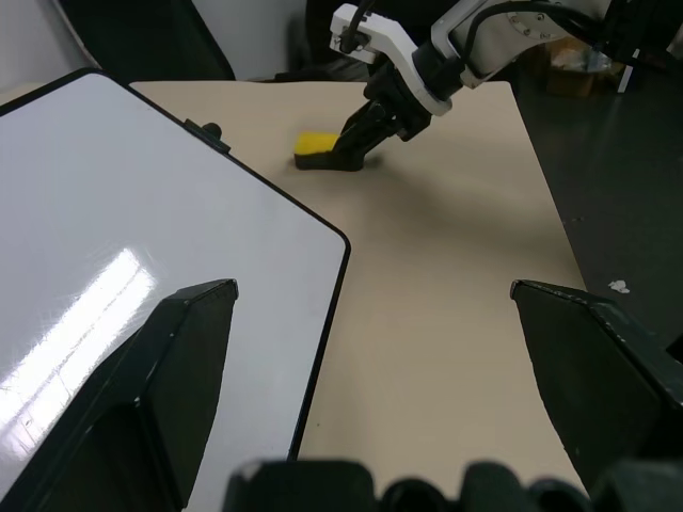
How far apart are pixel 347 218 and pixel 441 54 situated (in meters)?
0.145

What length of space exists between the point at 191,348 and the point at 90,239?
0.494 feet

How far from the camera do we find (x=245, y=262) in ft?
0.779

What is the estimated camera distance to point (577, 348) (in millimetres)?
77

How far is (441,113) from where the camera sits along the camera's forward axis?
0.346 m

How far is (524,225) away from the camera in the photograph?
329 mm

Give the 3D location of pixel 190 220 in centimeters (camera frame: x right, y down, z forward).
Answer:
(-8.4, -2.2, 23.2)

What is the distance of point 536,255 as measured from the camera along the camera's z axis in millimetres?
303

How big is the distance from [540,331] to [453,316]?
172 millimetres

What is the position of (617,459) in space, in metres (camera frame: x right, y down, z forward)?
(0.044, 0.032, 0.066)

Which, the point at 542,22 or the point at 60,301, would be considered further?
the point at 542,22

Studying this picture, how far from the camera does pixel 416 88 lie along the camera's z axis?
0.333 m

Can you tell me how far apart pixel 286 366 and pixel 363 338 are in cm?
5.4

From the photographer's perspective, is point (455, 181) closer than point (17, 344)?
No

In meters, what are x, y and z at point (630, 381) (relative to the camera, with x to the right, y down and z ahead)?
(0.045, 0.019, 0.064)

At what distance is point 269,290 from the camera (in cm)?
23.5

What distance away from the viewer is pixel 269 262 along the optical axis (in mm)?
248

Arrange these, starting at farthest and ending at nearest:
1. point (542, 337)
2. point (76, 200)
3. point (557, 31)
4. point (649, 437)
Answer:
1. point (557, 31)
2. point (76, 200)
3. point (542, 337)
4. point (649, 437)

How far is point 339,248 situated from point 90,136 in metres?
0.164

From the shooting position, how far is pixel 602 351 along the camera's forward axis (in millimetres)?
70

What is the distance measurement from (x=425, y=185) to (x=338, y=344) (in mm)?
192

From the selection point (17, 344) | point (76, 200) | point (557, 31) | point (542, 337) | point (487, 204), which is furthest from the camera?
point (487, 204)

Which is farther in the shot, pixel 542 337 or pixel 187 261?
pixel 187 261
